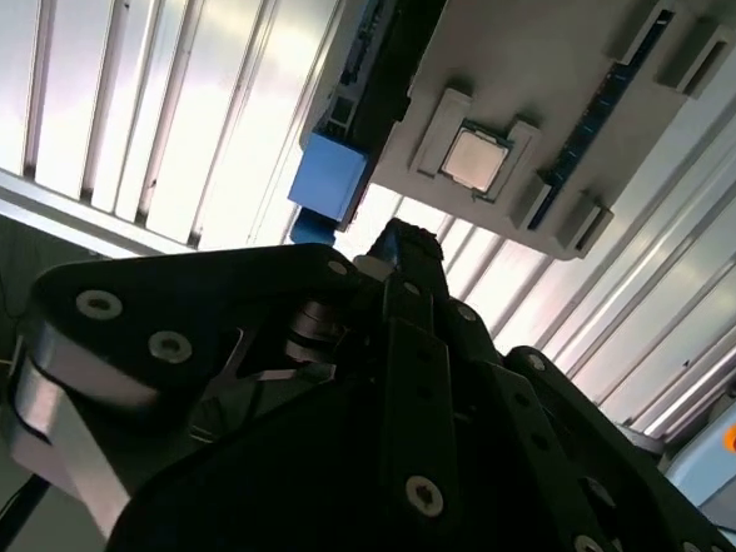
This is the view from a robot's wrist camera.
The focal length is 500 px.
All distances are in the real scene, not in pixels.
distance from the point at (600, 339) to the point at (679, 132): 16.6 cm
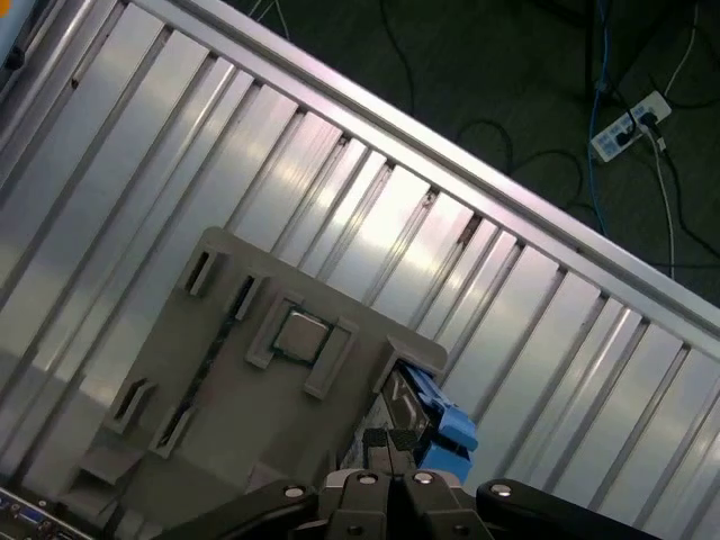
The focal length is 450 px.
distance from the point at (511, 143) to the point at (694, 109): 52.5 cm
